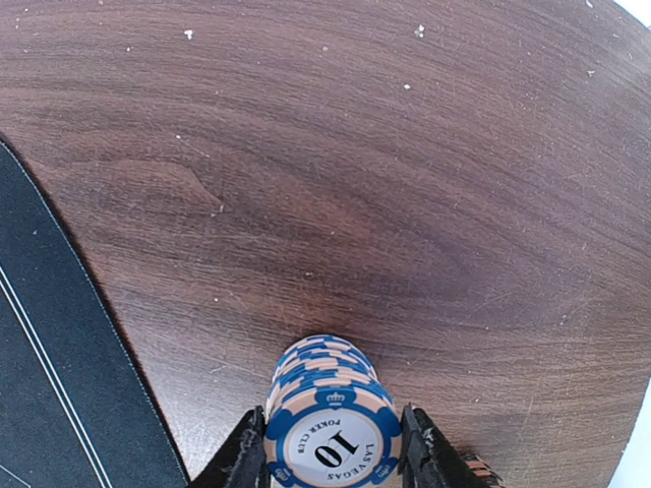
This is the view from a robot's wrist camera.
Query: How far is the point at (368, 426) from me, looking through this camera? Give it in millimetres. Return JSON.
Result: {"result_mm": 85}
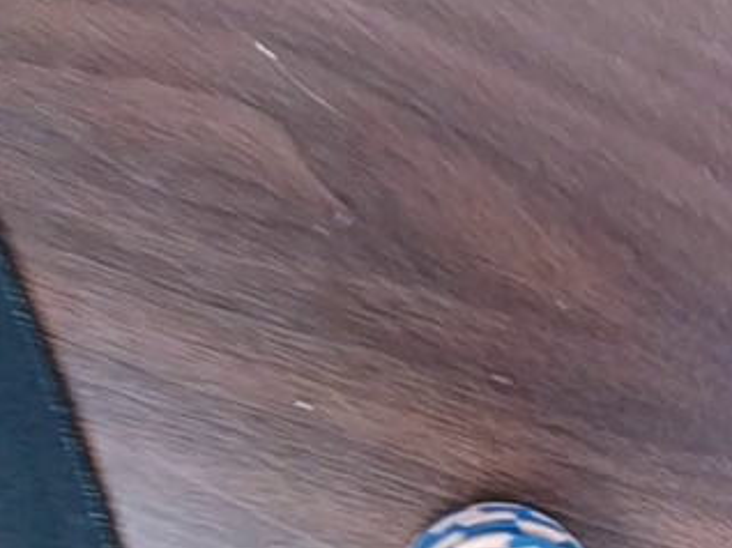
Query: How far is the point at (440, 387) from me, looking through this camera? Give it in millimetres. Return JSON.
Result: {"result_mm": 150}
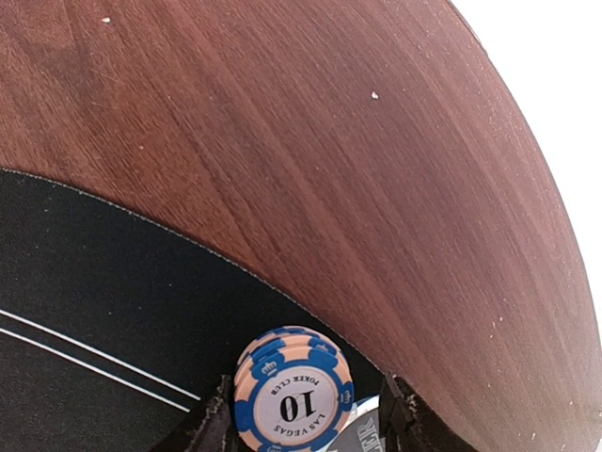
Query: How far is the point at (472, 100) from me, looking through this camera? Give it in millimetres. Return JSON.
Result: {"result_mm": 170}
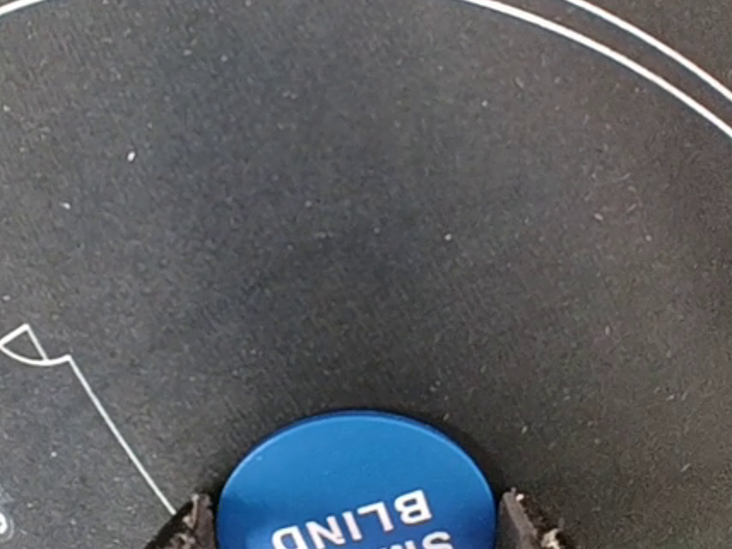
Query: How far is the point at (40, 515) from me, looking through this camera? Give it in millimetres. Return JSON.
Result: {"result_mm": 95}
